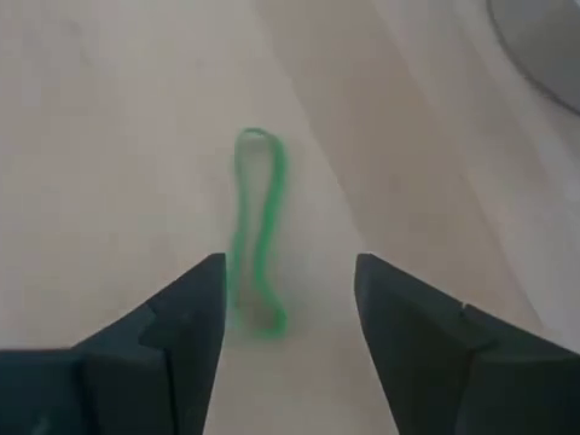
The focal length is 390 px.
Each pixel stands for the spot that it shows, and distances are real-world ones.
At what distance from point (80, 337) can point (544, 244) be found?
0.17m

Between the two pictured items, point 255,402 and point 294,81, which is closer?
point 255,402

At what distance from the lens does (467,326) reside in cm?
7.3

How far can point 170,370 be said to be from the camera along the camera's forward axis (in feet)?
0.20

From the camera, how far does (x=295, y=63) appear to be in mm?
163

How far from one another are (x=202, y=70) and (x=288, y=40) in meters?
0.04

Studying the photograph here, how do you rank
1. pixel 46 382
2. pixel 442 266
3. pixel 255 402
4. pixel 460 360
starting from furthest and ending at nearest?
pixel 442 266 > pixel 255 402 > pixel 460 360 > pixel 46 382

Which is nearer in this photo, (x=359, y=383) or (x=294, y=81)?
(x=359, y=383)

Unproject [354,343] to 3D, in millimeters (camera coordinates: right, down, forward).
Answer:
(22, 44, 140)

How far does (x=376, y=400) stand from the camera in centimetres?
13.7

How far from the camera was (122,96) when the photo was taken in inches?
5.88

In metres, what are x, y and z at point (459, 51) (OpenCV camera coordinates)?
(0.072, -0.071, 0.175)

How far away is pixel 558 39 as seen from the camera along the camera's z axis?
6.26 inches

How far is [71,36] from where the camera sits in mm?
152

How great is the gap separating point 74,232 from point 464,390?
5.07 inches

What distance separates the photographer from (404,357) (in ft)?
0.27

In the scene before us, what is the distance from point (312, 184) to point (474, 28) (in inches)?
4.06
